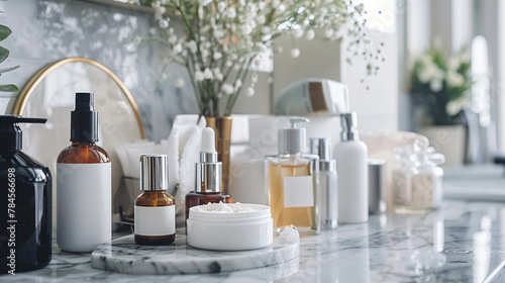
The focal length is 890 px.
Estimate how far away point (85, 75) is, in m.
1.08
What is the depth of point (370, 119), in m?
1.41
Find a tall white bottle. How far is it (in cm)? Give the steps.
Pixel: (351, 173)
Opposite edges: (348, 113), (355, 222)
Size in pixels = √((355 − 348)² + (222 − 113)²) = 109 px
Physical size ≈ 14.5 cm
Depth = focal length × physical size / size in pixels = 890 × 14.5 / 109 = 118.4 cm
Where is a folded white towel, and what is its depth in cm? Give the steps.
Pixel: (183, 157)
Opposite edges: (178, 214), (188, 115)
Size in pixels = √((188 − 178)² + (214 − 115)²) = 100 px
Physical size ≈ 11.9 cm
Depth = focal length × physical size / size in pixels = 890 × 11.9 / 100 = 105.9 cm
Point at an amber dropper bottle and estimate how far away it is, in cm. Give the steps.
Pixel: (207, 176)
Opposite edges: (187, 218), (211, 128)
Size in pixels = √((211 − 187)² + (218 − 128)²) = 93 px
Physical size ≈ 10.3 cm
Depth = focal length × physical size / size in pixels = 890 × 10.3 / 93 = 98.6 cm
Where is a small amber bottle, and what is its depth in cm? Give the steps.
Pixel: (155, 203)
Opposite edges: (154, 155), (156, 245)
Size in pixels = √((156 − 154)² + (245 − 155)²) = 90 px
Physical size ≈ 9.5 cm
Depth = focal length × physical size / size in pixels = 890 × 9.5 / 90 = 93.9 cm
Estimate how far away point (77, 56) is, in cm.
108.7
